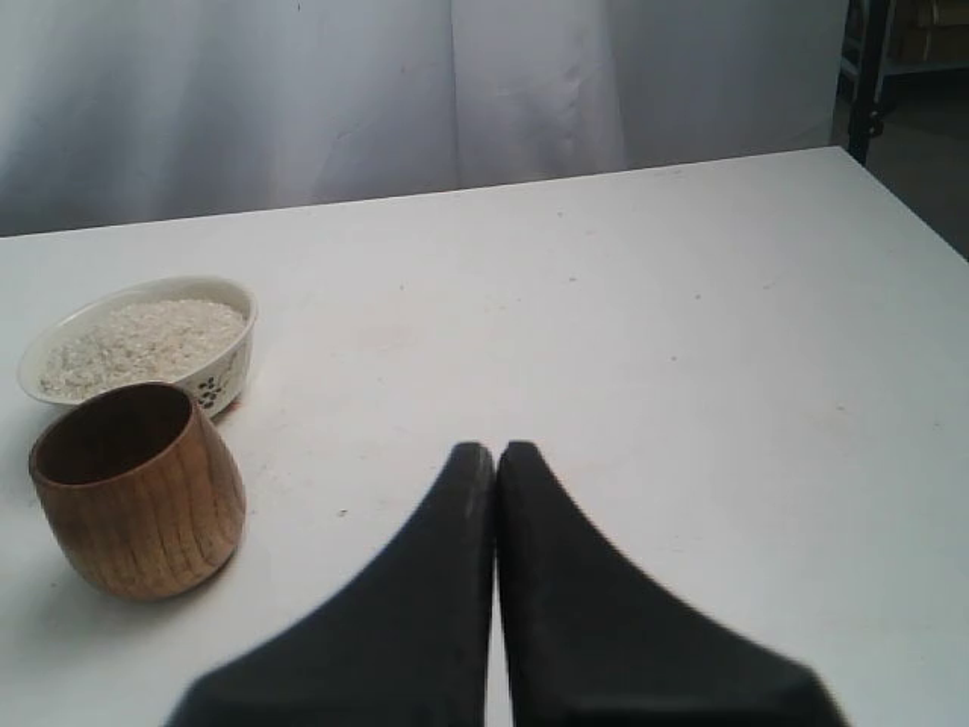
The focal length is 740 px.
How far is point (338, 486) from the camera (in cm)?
38.0
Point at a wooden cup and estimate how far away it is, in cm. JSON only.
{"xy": [135, 494], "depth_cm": 29.1}
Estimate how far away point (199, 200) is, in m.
0.896
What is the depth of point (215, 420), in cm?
43.8
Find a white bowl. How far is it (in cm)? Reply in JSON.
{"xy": [229, 373], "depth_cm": 41.2}
